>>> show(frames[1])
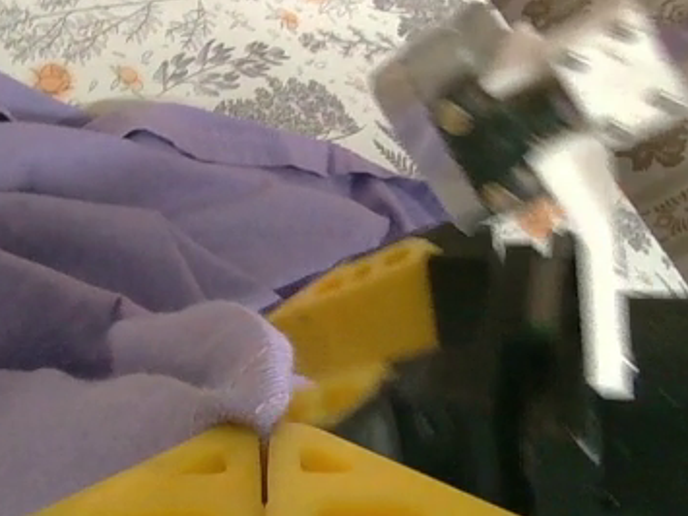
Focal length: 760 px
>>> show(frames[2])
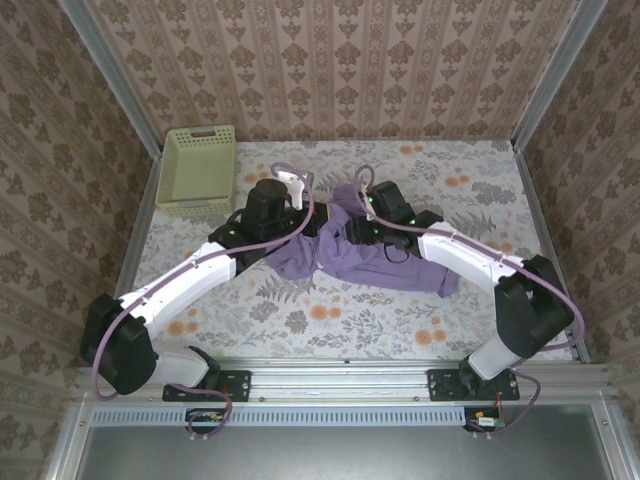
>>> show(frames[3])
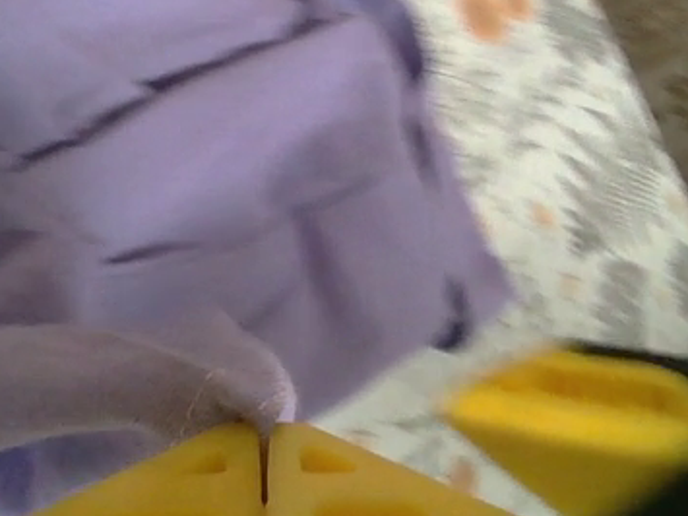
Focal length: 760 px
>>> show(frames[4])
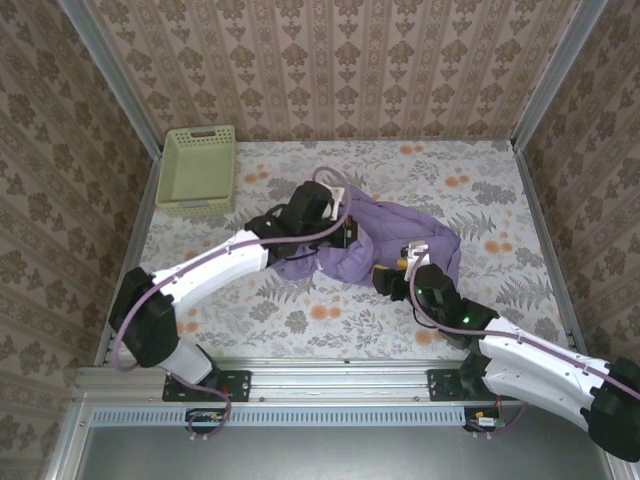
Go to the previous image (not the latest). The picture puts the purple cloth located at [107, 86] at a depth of 27.8 cm.
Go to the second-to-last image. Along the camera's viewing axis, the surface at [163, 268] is 29.0 cm out.
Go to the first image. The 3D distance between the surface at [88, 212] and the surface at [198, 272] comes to 6.1 cm.
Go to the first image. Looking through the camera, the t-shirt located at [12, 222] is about 28.8 cm away.
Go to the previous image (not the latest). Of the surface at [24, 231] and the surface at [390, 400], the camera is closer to the surface at [24, 231].
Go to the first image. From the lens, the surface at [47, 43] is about 38.2 cm away.
